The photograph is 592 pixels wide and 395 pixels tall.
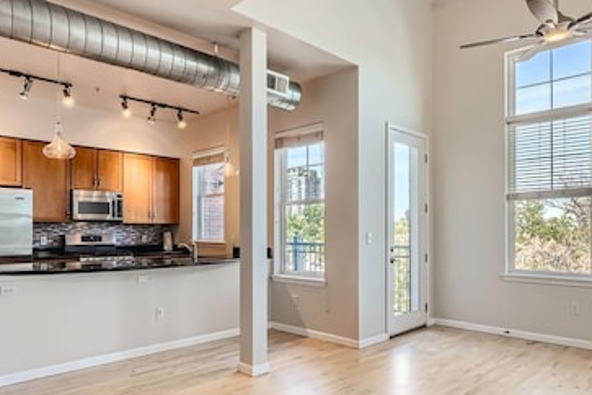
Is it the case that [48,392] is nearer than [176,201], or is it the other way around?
[48,392]

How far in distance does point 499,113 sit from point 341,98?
2.01 metres

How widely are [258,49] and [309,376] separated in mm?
2899

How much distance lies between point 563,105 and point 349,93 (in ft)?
7.77

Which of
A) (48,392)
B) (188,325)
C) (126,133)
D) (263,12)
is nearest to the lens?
(48,392)

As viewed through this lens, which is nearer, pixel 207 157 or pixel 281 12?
pixel 281 12

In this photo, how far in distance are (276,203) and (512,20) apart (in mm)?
3504

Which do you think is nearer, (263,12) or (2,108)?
(263,12)

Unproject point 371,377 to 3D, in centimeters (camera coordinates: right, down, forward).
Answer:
(63, 156, 382)

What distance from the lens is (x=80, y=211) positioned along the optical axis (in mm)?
6016

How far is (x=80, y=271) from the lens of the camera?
3.70m

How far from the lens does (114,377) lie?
355 cm

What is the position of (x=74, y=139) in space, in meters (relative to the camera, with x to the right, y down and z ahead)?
(-3.19, -0.81, 6.13)

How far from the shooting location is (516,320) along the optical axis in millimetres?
5459

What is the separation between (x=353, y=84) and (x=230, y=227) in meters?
2.69

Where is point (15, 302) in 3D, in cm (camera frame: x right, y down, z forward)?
(-234, 88, 342)

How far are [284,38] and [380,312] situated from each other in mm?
3116

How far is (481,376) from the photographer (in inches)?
156

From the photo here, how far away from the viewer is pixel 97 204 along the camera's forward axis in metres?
6.19

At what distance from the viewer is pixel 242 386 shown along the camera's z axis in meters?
3.49

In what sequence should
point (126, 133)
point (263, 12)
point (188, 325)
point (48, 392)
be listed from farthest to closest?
point (126, 133) > point (188, 325) > point (263, 12) > point (48, 392)

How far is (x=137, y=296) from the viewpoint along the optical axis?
4.25 metres

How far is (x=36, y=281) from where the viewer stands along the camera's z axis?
11.7ft
